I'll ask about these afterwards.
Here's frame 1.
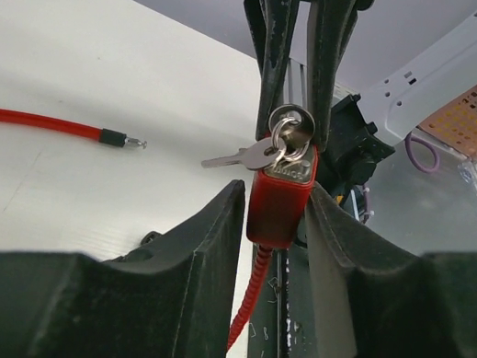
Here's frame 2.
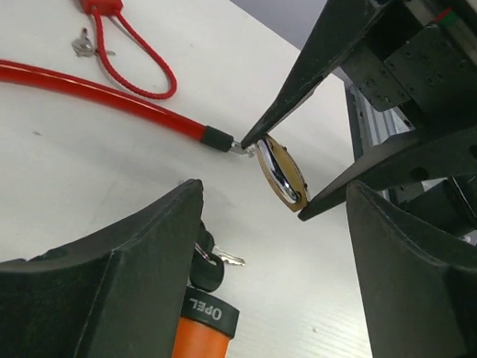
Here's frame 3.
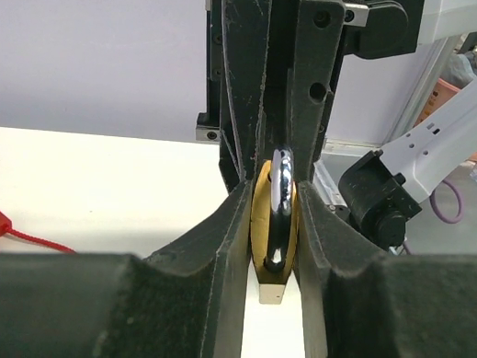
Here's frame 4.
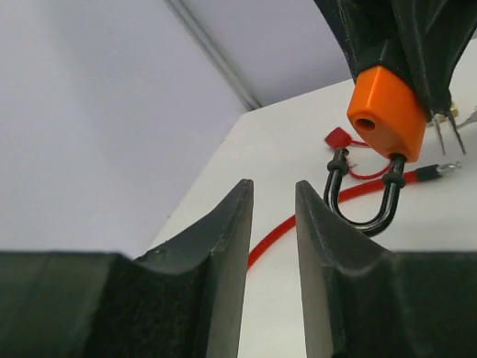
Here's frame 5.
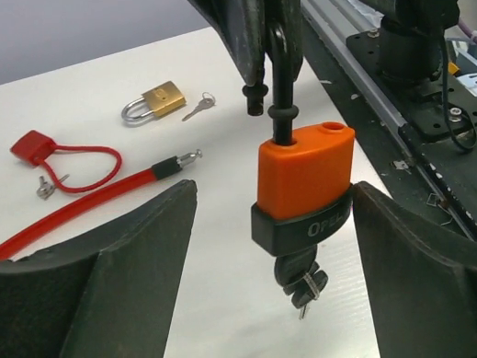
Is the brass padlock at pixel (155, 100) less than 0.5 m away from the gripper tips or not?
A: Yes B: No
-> A
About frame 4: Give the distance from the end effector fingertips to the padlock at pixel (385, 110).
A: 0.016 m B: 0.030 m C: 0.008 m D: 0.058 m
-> D
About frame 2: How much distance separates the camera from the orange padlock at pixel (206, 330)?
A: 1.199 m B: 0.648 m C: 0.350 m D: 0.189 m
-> D
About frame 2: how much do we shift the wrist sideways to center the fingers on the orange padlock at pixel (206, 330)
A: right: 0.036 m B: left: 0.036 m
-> B
